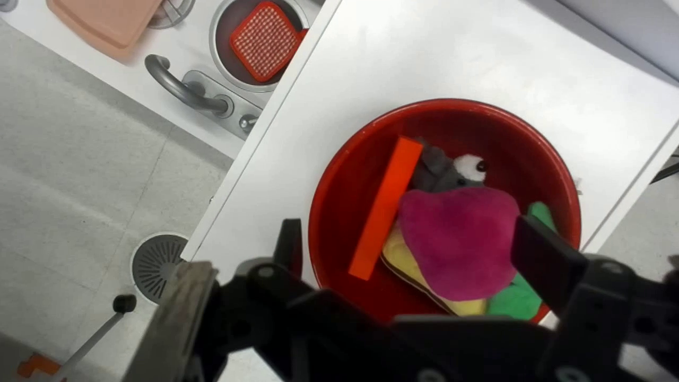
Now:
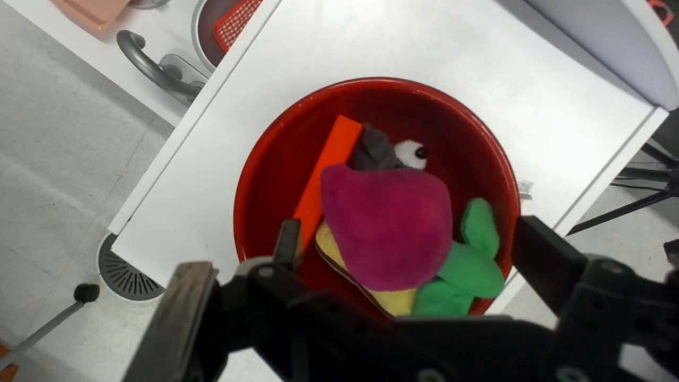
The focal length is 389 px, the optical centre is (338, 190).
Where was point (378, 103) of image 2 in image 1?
[433, 121]
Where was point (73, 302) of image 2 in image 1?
[113, 314]
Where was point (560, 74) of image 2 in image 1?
[603, 72]
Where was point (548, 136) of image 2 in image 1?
[593, 133]
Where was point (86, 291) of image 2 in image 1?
[124, 301]
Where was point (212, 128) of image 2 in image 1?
[270, 154]
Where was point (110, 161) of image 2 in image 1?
[134, 175]
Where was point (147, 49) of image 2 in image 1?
[171, 69]
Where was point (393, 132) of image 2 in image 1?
[450, 147]
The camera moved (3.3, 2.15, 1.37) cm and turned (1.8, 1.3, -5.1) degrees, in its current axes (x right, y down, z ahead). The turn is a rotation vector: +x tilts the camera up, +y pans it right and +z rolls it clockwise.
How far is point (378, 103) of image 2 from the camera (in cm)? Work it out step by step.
Same point in image 1: (433, 121)
Lens distortion: small
Corrected for the turn = (433, 121) rotated by (-1.8, -1.3, 5.1) degrees = (428, 142)
Shift in x = 428 - 378 = 50 px
Pixels from centre = 428 - 338 = 90 px
Depth = (focal length × move right - pixels from centre × move ahead) / shift = (389 × 3.3 - 90 × 1.37) / 50 = (1283.7 - 123.3) / 50 = 1160.4 / 50 = 23.2 cm
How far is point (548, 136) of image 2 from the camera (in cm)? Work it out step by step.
Same point in image 1: (593, 133)
Lens distortion: small
Corrected for the turn = (593, 133) rotated by (-1.8, -1.3, 5.1) degrees = (583, 168)
Shift in x = 583 - 548 = 35 px
Pixels from centre = 583 - 338 = 245 px
Depth = (focal length × move right - pixels from centre × move ahead) / shift = (389 × 3.3 - 245 × 1.37) / 35 = (1283.7 - 335.65) / 35 = 948.05 / 35 = 27.1 cm
